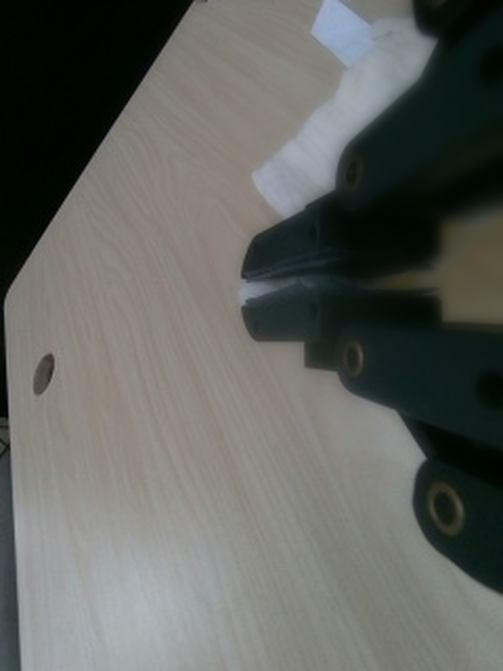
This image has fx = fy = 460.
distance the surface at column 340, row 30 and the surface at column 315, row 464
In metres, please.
0.31 metres
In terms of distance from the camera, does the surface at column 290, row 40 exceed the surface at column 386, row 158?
Yes
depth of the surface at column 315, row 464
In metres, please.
0.24 metres
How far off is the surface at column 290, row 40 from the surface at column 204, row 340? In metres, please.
0.27 metres
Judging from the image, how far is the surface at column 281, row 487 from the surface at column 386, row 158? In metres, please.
0.22 metres
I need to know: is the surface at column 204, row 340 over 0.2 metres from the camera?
Yes
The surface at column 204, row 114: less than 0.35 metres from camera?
No
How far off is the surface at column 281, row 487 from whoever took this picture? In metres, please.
0.25 metres
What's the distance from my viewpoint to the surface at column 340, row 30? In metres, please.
0.34 metres
